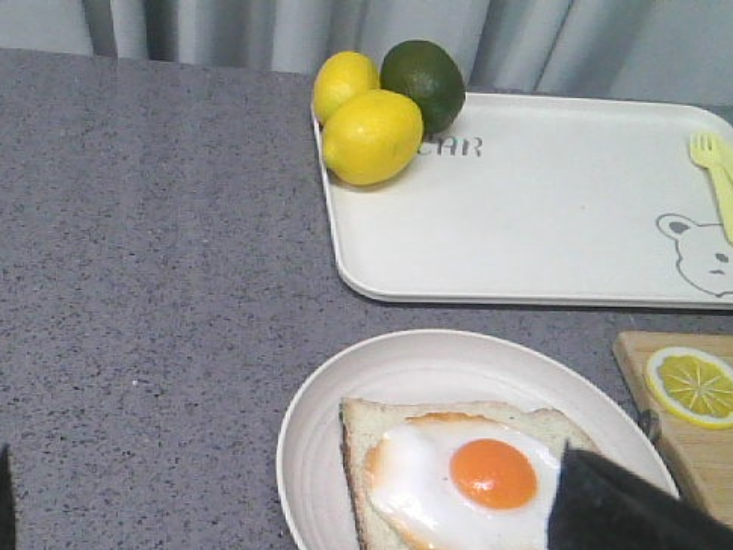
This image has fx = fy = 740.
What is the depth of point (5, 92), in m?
0.615
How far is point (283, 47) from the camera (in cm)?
68.6
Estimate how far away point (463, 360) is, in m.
0.434
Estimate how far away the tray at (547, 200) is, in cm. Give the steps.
Actual span: about 31.0 cm
Edge pixels: (324, 194), (714, 204)
Span in pixels = sqrt((714 - 324)^2 + (204 - 194)^2) = 390 px
Distance from the camera = focal length * actual span / span in pixels = 740 * 31.0 / 390 = 58.8 cm
